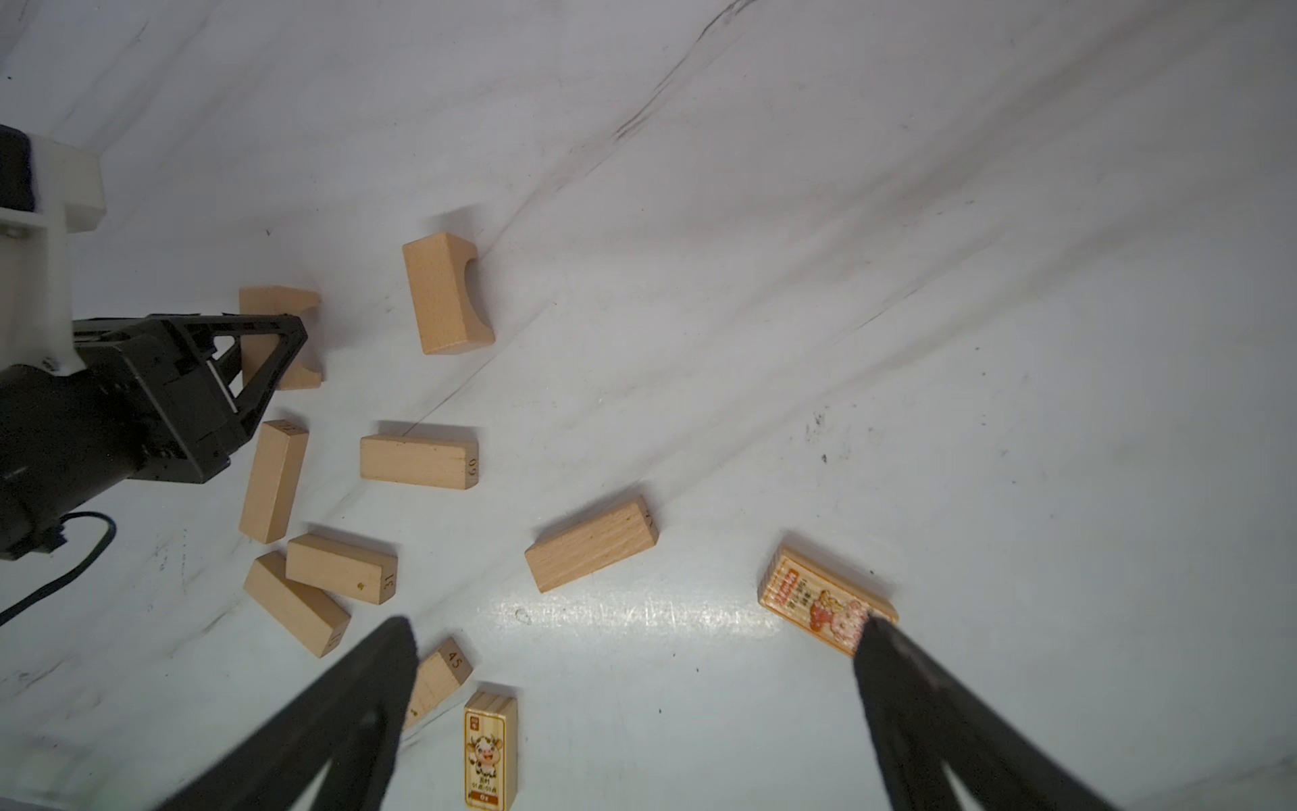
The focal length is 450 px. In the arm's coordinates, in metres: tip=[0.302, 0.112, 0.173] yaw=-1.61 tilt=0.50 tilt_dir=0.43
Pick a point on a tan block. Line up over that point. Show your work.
Tan block: at (304, 609)
Going straight down, the gripper lands at: (698, 474)
Offset right in the image: about -0.261 m
Offset up in the image: about -0.095 m
Image right, in the arm's axes = (cos(yaw), sin(yaw)) = (cos(-1.61), sin(-1.61)) = (-0.039, -0.999)
Image up, in the arm's axes = (-sin(yaw), cos(yaw)) = (0.999, -0.039)
Move = offset right * image right + offset up * image up = -0.261 * (-0.039, -0.999) + (-0.095) * (0.999, -0.039) = (-0.085, 0.264) m
Target = tip + move = (0.302, 0.112) + (-0.085, 0.264) = (0.217, 0.376) m
Distance to move = sqrt((-0.085)^2 + 0.264^2) = 0.277 m
Lined up before the move (within 0.02 m)? 0.277 >= 0.02, so no
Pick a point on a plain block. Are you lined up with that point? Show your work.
Plain block: at (619, 533)
Going straight down, the gripper lands at: (698, 474)
Offset right in the image: about -0.043 m
Offset up in the image: about -0.029 m
Image right, in the arm's axes = (cos(yaw), sin(yaw)) = (cos(-1.61), sin(-1.61)) = (-0.039, -0.999)
Image up, in the arm's axes = (-sin(yaw), cos(yaw)) = (0.999, -0.039)
Move = offset right * image right + offset up * image up = -0.043 * (-0.039, -0.999) + (-0.029) * (0.999, -0.039) = (-0.027, 0.044) m
Target = tip + move = (0.302, 0.112) + (-0.027, 0.044) = (0.275, 0.156) m
Distance to move = sqrt((-0.027)^2 + 0.044^2) = 0.052 m
Lined up (within 0.02 m)? 0.052 >= 0.02, so no
